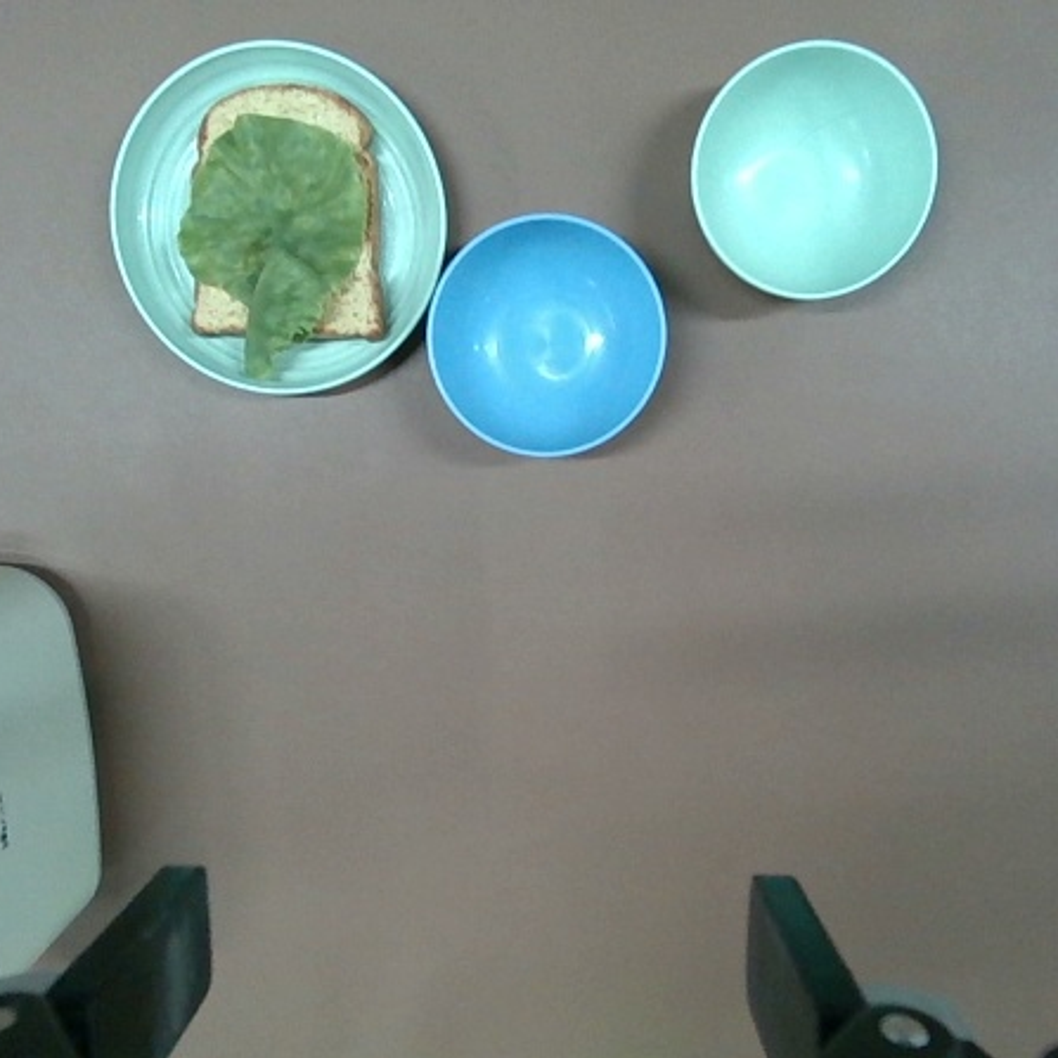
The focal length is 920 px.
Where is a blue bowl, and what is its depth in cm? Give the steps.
Position in the image: (547, 318)
Opposite edges: (546, 214), (546, 455)
Apparent size = 455 - 214 = 241 px
Real size ≈ 13.4 cm
Depth = focal length × real size / apparent size = 920 × 13.4 / 241 = 51.2 cm
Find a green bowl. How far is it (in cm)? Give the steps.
Position in the image: (817, 164)
Opposite edges: (692, 170), (936, 170)
Apparent size = 936 - 692 = 244 px
Real size ≈ 13.4 cm
Depth = focal length × real size / apparent size = 920 × 13.4 / 244 = 50.5 cm
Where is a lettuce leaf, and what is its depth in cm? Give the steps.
Position in the image: (275, 223)
Opposite edges: (193, 190), (339, 286)
Apparent size = √((339 - 193)² + (286 - 190)²) = 175 px
Real size ≈ 10.2 cm
Depth = focal length × real size / apparent size = 920 × 10.2 / 175 = 53.6 cm
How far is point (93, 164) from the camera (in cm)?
55.3
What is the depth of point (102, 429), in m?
0.581
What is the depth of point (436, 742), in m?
0.617
